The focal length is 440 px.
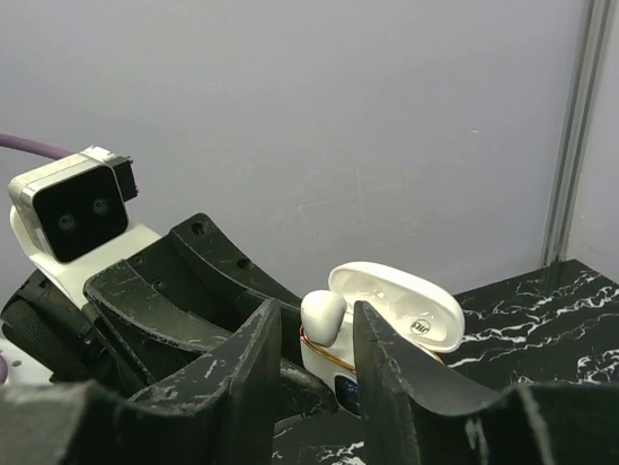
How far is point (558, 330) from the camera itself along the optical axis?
2.196 ft

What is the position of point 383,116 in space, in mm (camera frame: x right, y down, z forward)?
(109, -168, 650)

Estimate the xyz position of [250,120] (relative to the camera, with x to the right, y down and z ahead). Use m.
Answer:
(-0.078, -0.150, 0.600)

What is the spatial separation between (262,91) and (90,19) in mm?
208

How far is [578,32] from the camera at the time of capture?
2.226 ft

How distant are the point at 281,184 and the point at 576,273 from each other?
0.568 m

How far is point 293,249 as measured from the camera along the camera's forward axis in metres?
0.700

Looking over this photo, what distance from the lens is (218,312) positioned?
22.9cm

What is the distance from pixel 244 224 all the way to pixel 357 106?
0.236 metres

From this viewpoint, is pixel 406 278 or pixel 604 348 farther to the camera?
pixel 604 348

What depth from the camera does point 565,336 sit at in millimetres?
655

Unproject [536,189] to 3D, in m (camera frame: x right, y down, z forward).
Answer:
(0.409, -0.078, 0.787)

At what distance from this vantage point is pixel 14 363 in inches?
12.68

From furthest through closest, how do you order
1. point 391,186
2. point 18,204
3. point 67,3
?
point 391,186, point 67,3, point 18,204

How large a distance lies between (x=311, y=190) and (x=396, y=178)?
139 millimetres

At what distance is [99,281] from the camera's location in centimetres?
19.6

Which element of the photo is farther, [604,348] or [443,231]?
[443,231]

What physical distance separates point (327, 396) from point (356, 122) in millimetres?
537

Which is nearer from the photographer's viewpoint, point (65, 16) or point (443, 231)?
point (65, 16)

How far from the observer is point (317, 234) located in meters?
0.700

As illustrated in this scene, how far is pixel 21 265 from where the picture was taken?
1.945 ft

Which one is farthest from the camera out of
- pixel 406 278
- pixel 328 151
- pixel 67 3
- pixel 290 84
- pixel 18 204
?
pixel 328 151

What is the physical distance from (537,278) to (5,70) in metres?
0.854
